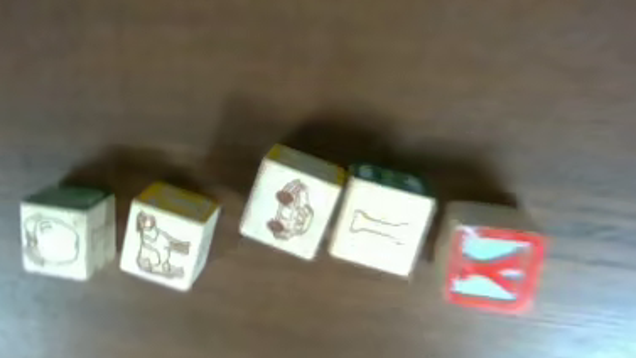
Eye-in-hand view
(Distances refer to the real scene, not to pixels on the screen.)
Estimate the distance that separates the point at (238, 210) and the point at (336, 7). A rough figure will do. Answer: About 0.09 m.
Please tell me the depth of the point at (58, 157) as seen from the camera. A rough figure will do. Answer: About 0.23 m.
What depth does the camera see the point at (238, 210) at? A rough figure will do. Answer: About 0.23 m.
Check: the point at (410, 98) nearer than 0.12 m to camera? Reply YES or NO. Answer: NO.
What's the camera depth reading for the point at (142, 287)? A rough figure will do. Answer: About 0.24 m.
Are the camera and the point at (336, 7) separated by more than 0.1 m? Reply YES or NO. Answer: YES.
